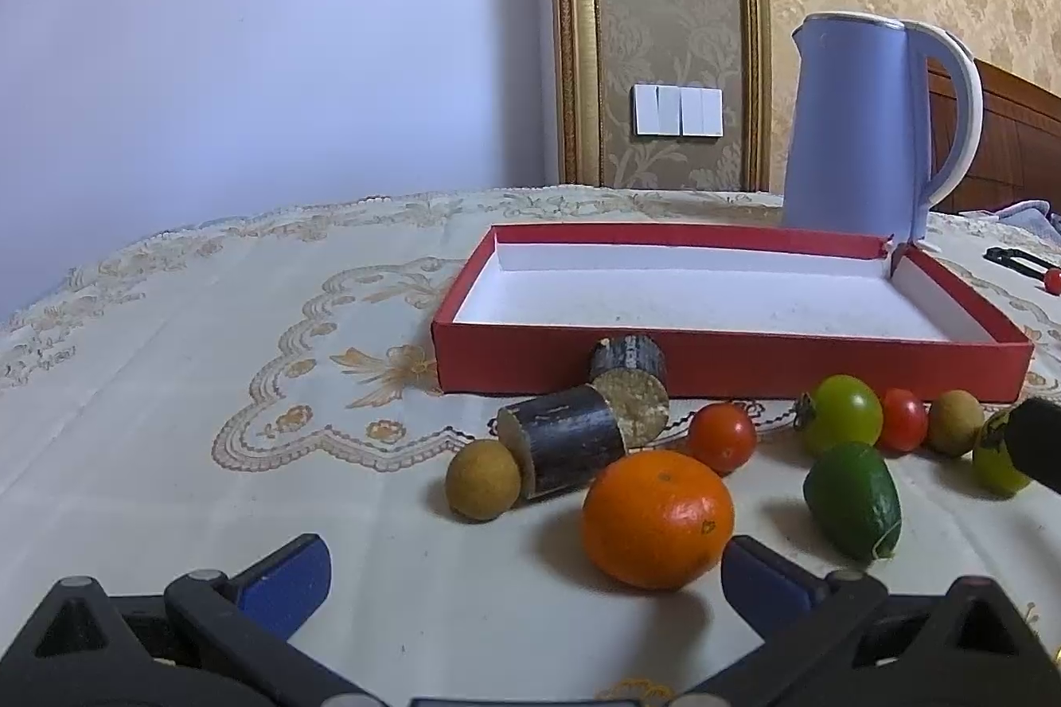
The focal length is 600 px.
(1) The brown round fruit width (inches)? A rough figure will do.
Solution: 1 inch
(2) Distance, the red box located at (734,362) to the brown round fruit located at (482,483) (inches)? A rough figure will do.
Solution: 5 inches
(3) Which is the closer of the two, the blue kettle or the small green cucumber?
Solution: the small green cucumber
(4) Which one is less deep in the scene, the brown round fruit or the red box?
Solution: the brown round fruit
